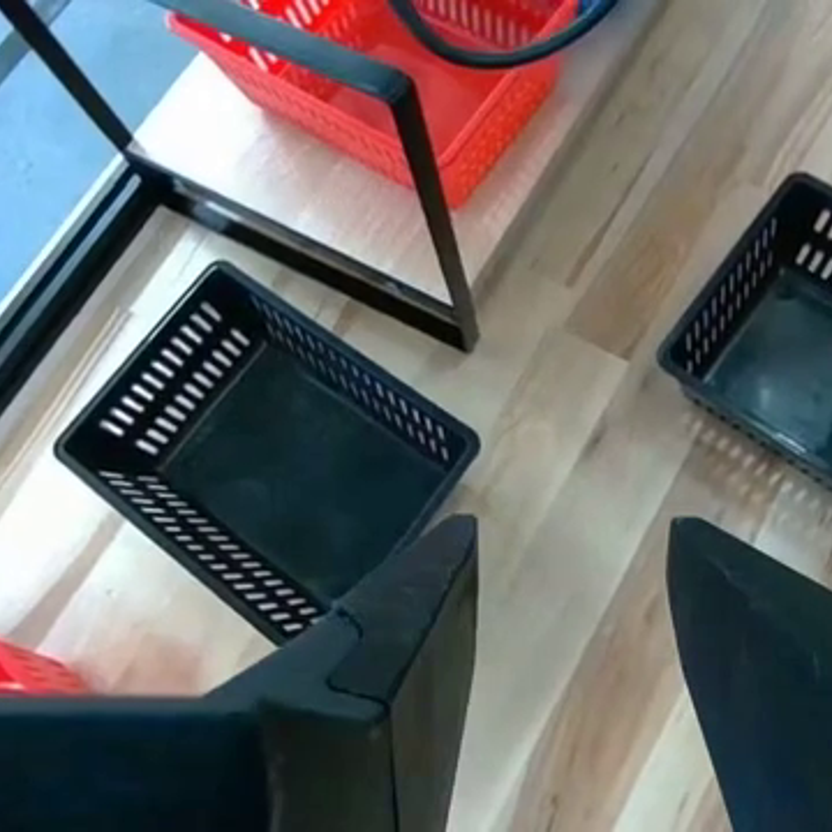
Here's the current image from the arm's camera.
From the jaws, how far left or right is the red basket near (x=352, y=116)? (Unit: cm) About 7.8 centimetres left, I think.
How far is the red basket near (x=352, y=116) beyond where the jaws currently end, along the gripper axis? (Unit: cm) Approximately 23.0 centimetres.
